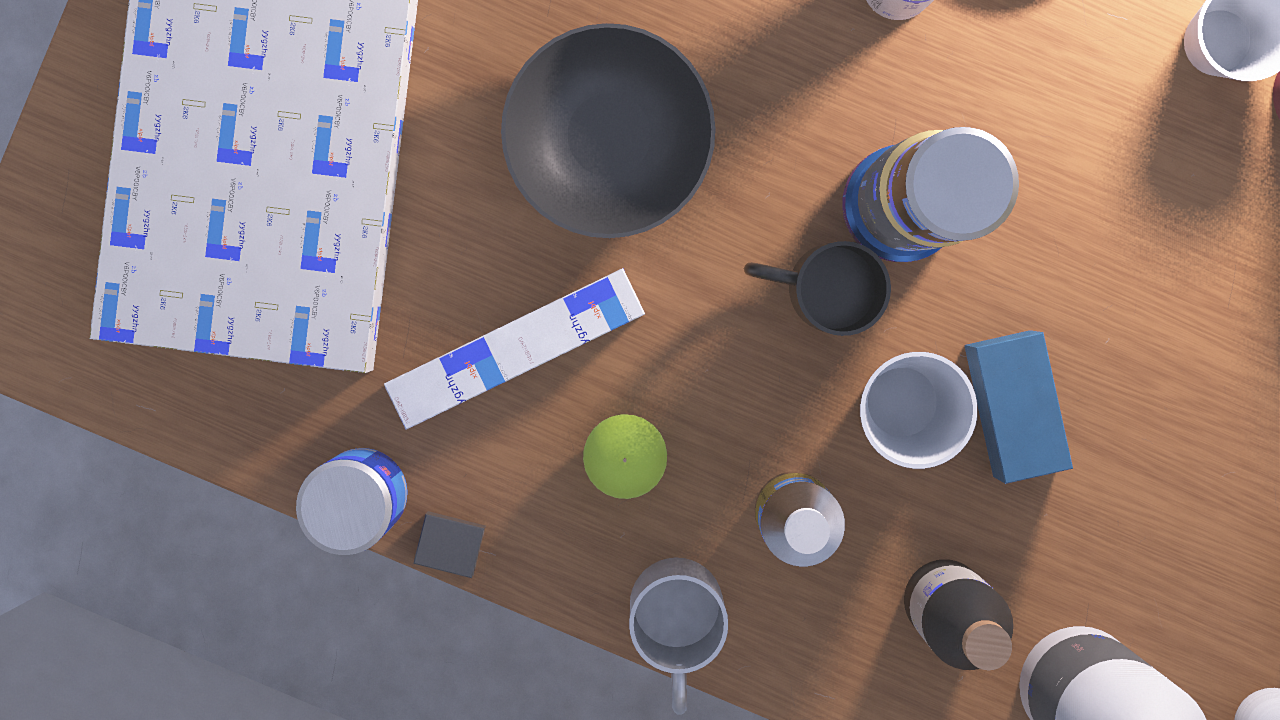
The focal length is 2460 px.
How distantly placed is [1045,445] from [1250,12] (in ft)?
1.140

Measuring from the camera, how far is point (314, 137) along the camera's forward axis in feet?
5.736

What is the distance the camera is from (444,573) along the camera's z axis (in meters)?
1.815

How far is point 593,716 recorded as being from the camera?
2.761m

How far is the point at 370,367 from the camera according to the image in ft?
5.862

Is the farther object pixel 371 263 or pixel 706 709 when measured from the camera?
pixel 706 709

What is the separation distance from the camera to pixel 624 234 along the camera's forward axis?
1751 millimetres

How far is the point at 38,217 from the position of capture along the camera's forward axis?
1.806m

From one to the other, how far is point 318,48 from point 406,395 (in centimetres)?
25.5

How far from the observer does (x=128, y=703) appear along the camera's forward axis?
7.985 feet

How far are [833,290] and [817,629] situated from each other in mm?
251

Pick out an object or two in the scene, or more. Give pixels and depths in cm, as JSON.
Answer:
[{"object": "bottle", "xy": [799, 519], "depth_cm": 166.3}, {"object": "mug", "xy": [677, 620], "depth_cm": 181.2}]

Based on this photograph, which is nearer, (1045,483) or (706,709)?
(1045,483)

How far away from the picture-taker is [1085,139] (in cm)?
180.4

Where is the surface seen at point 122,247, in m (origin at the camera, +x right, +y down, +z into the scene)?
(-0.369, -0.080, 1.751)

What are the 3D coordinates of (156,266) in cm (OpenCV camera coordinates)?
(-34.4, -6.7, 175.2)

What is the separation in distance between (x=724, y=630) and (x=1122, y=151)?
46.1cm

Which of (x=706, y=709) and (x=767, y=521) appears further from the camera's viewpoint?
(x=706, y=709)
